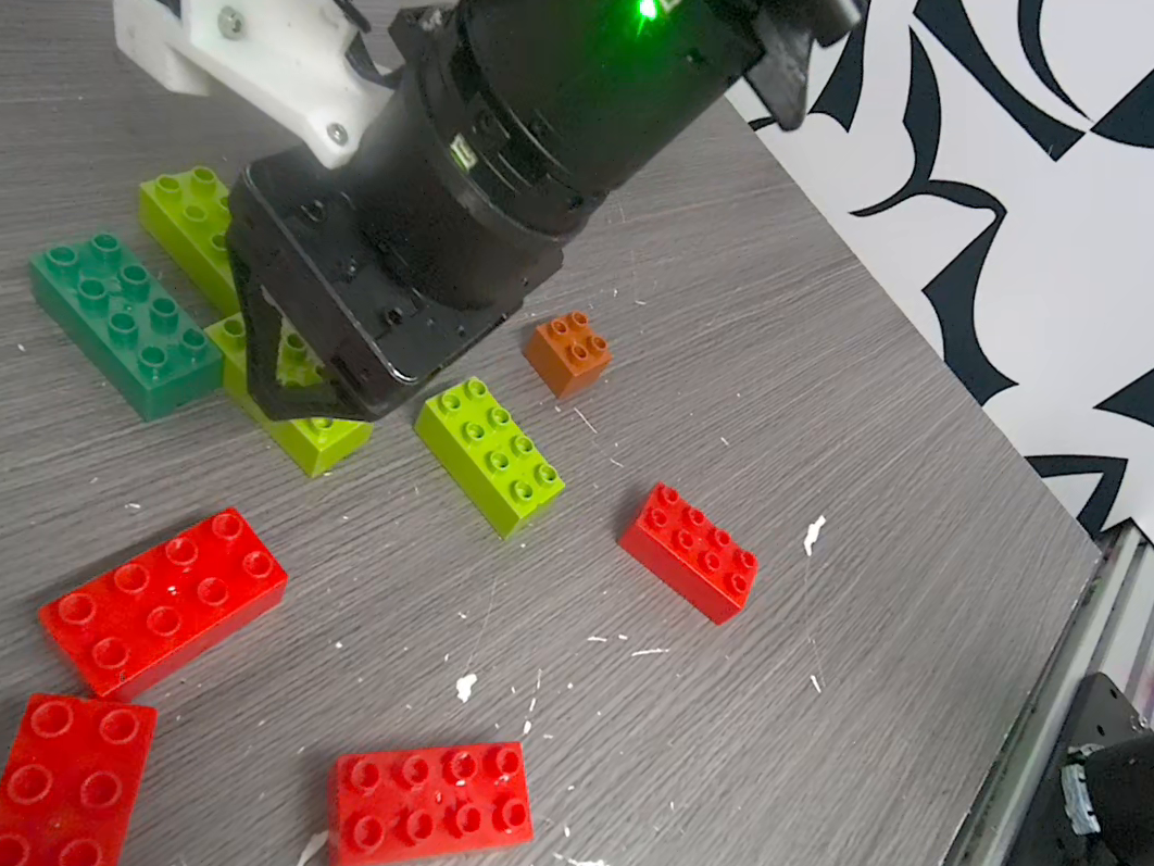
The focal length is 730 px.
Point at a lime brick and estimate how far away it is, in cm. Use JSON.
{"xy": [473, 436], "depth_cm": 31.0}
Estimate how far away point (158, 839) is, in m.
0.214
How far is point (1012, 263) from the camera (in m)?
0.623
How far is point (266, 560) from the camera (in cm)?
24.4
